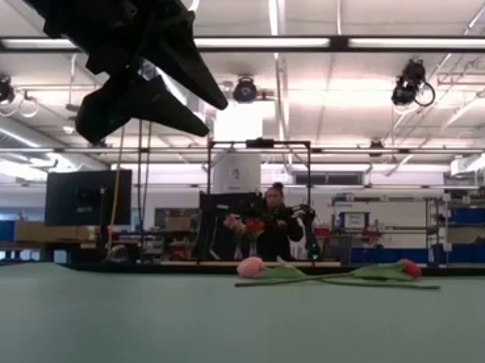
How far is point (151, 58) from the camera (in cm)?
32.4
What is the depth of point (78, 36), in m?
0.333
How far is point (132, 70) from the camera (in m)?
0.364
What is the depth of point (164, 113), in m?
0.365
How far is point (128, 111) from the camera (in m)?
0.361
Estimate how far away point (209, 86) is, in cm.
34.8
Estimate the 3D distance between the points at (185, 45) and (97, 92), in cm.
9.8
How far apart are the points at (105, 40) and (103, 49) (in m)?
0.009
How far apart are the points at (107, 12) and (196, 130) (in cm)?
11.0
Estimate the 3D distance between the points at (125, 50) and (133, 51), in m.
0.014
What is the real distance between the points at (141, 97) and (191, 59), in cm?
5.6
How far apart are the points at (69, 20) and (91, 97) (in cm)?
6.6
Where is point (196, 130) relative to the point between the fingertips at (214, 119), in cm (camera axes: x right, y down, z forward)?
-1.7, 1.0, 0.4
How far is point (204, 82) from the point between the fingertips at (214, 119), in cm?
3.5
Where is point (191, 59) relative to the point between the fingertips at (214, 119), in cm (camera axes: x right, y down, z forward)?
-1.5, -4.2, -2.4
